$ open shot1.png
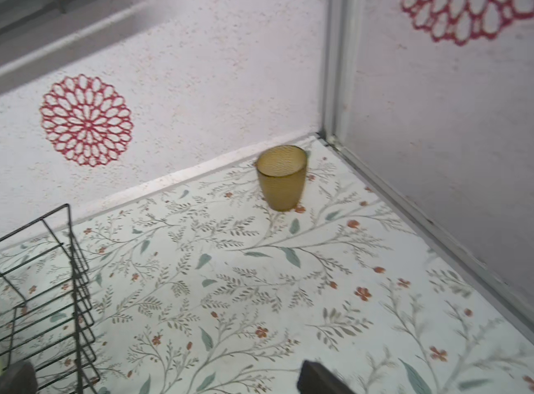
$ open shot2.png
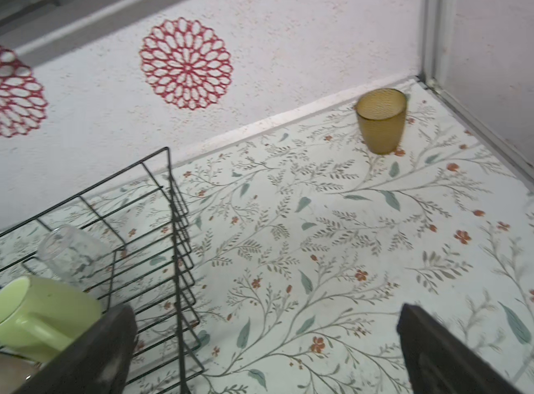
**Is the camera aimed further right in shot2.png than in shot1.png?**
No.

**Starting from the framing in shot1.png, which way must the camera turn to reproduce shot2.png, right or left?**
Left.

